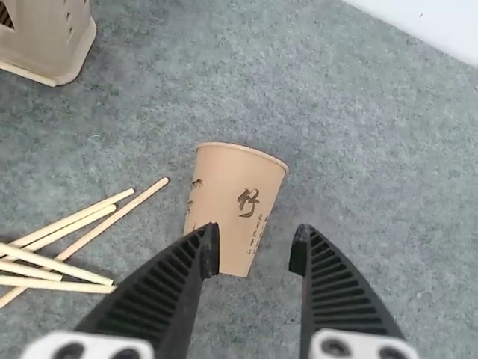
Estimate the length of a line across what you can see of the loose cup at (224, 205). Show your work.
True span ~ 6.0 cm
Edge pixels: (190, 192), (265, 222)
Span in pixels = sqrt((265 - 190)**2 + (222 - 192)**2) = 81 px
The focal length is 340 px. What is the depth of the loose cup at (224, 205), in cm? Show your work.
Depth = focal length * true span / span in pixels = 340 * 6.0 / 81 = 25.2 cm
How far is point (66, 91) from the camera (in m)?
0.271
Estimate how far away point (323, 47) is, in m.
0.378
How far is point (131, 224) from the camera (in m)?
0.266
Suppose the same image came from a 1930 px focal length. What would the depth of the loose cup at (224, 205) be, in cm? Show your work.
Depth = focal length * true span / span in pixels = 1930 * 6.0 / 81 = 143.0 cm
